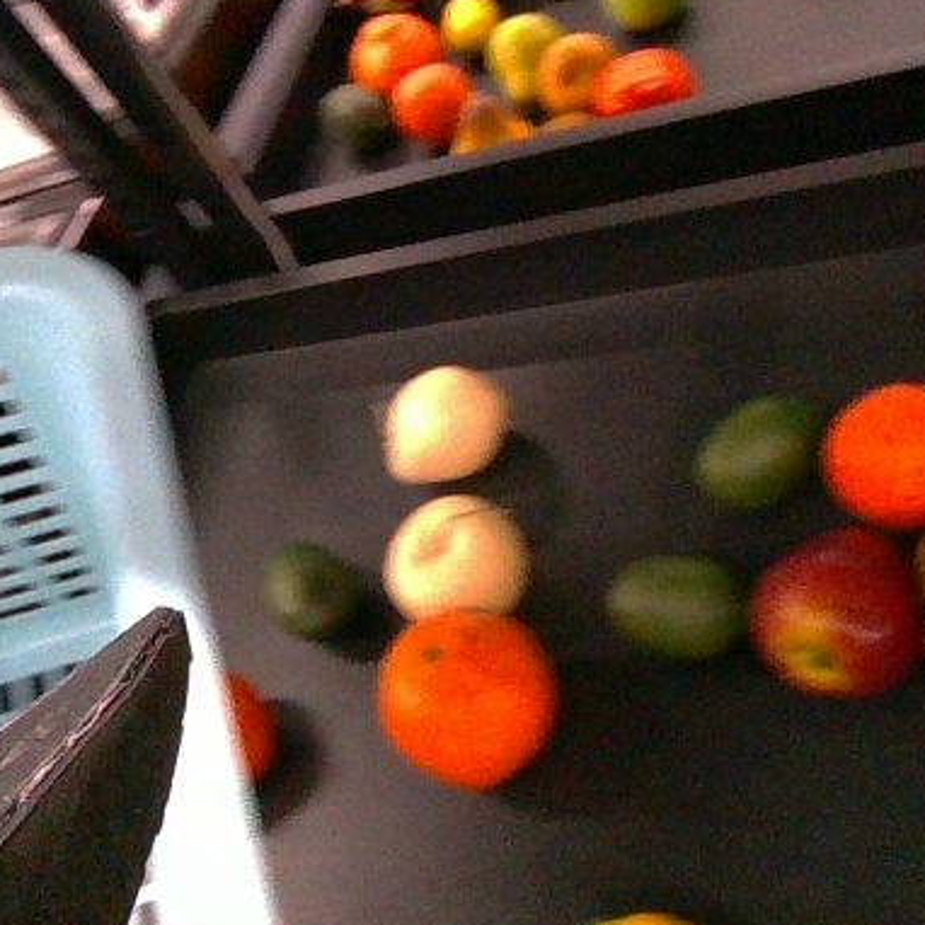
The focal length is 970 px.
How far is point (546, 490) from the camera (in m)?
0.654
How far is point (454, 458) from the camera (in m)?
0.646
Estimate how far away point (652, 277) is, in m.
0.718
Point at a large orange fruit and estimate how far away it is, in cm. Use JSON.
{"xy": [466, 679], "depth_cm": 50.3}
